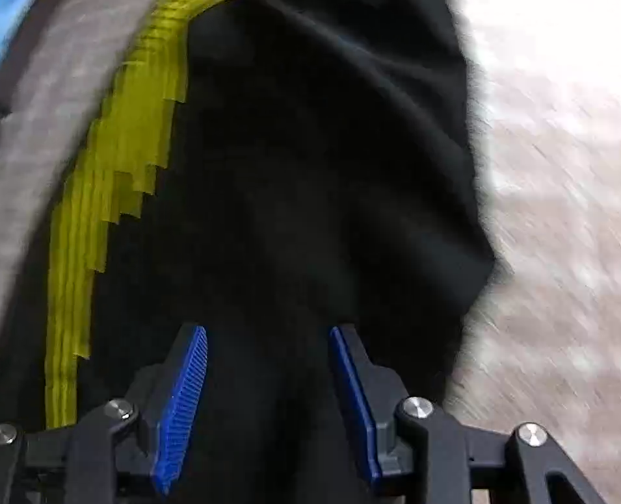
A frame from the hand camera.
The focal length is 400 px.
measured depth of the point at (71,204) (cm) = 19.2
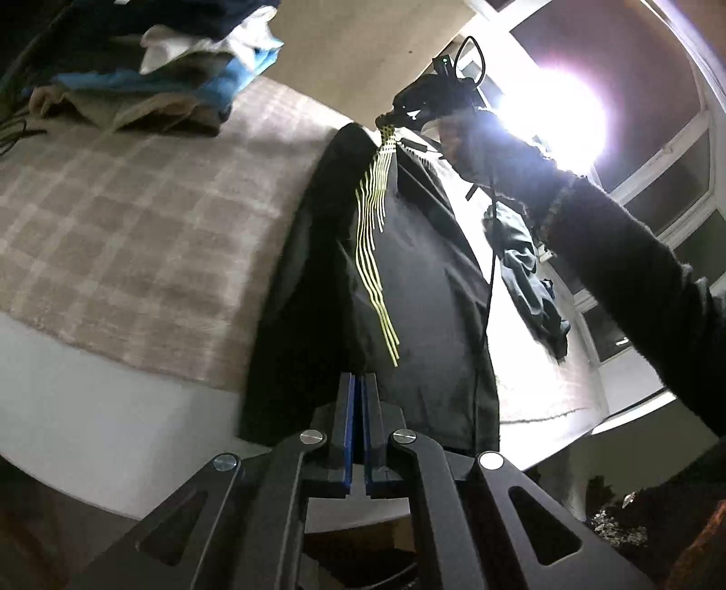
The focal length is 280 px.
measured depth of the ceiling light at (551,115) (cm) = 47.9
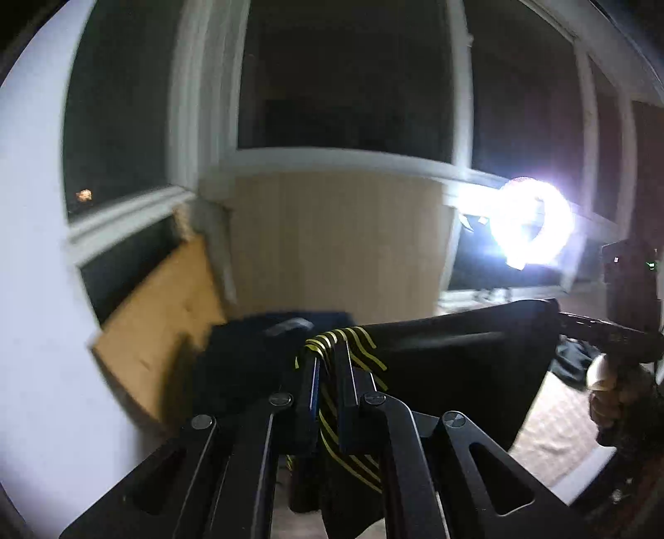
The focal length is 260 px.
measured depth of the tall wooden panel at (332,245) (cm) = 58.8
